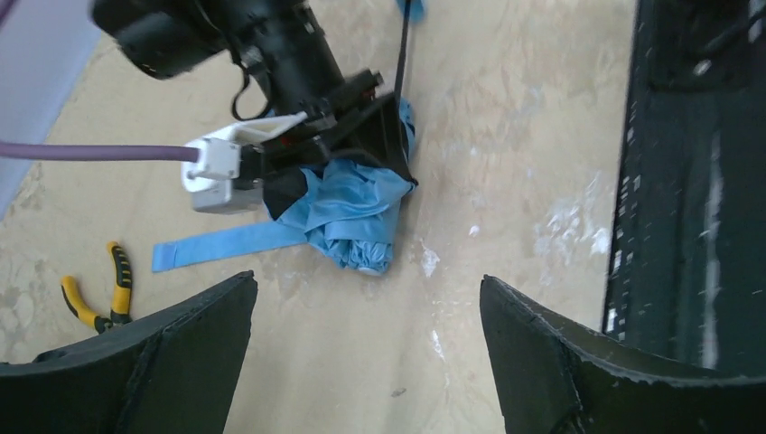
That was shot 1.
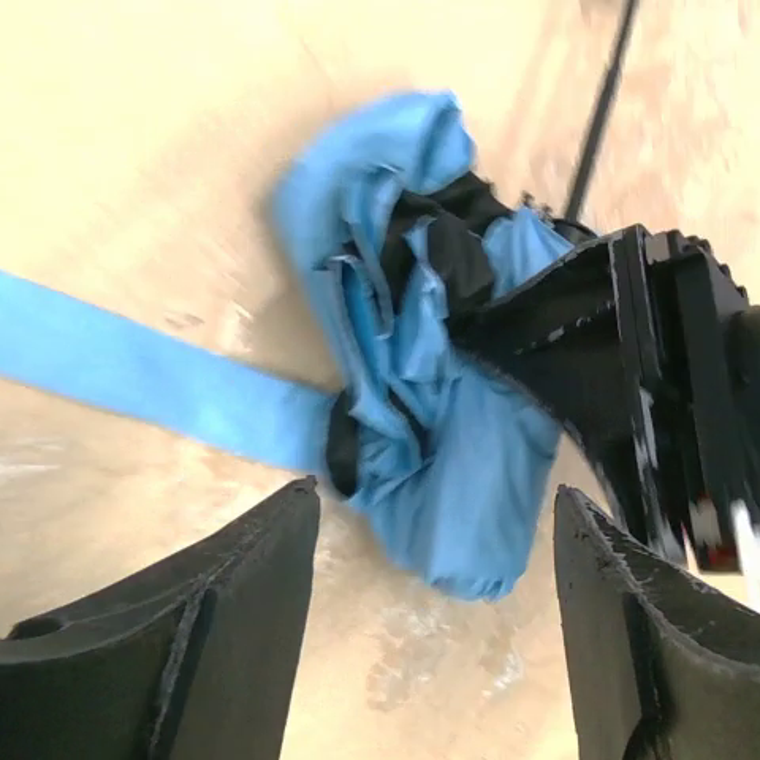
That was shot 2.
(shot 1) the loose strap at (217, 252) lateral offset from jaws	Left 16.9 cm.
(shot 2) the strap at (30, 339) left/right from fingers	Left 13.5 cm.
